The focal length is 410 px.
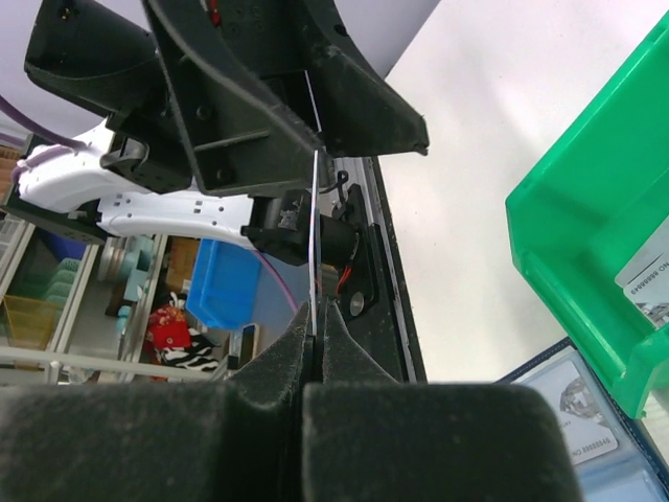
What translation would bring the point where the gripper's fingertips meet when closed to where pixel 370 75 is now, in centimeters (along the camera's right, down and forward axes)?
(2.2, -10.4, 4.6)

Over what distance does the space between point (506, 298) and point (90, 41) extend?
33.1 centimetres

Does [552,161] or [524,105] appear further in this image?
[524,105]

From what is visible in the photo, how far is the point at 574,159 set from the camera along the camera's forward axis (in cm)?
23.1

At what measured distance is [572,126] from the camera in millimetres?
228

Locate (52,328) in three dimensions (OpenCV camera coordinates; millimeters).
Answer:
(-1345, 357, 1916)

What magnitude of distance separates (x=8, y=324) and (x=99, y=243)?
6.024ft

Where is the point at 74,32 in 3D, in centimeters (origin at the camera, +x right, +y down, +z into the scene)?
(-14.7, -12.3, 22.6)

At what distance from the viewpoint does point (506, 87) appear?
0.387 m

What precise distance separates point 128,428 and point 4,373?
7.999ft

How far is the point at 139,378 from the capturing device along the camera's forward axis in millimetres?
1959

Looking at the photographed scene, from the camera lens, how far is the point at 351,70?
20.0 cm

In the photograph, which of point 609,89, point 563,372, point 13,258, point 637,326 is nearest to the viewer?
point 609,89

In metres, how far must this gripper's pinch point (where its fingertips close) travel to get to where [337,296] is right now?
0.411

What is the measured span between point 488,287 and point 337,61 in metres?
0.227

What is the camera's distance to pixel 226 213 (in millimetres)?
482

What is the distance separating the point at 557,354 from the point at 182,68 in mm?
276

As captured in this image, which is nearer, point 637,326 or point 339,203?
point 637,326

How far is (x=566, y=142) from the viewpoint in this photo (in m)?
0.226

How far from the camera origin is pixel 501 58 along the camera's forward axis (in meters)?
0.403

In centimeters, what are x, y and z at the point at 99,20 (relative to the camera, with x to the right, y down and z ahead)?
(-13.6, -13.3, 23.2)

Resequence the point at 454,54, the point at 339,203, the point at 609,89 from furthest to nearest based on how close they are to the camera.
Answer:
the point at 339,203
the point at 454,54
the point at 609,89

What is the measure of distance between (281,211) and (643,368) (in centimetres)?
37.5

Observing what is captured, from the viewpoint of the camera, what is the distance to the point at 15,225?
81.40 inches

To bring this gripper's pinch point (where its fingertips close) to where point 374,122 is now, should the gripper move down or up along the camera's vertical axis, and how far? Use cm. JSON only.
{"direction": "up", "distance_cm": 8.3}

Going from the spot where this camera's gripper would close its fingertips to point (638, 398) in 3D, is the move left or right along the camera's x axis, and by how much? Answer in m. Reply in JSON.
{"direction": "right", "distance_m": 0.145}

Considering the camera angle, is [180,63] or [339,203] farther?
[339,203]
